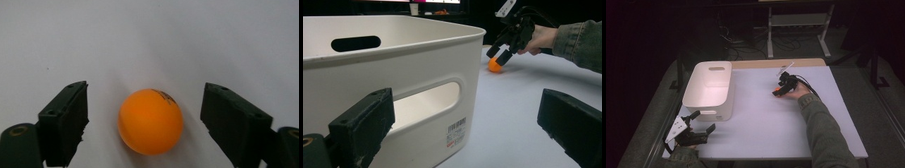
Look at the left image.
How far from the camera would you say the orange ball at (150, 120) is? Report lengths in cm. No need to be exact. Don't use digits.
nine centimetres
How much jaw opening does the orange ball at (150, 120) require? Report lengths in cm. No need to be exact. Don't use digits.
four centimetres
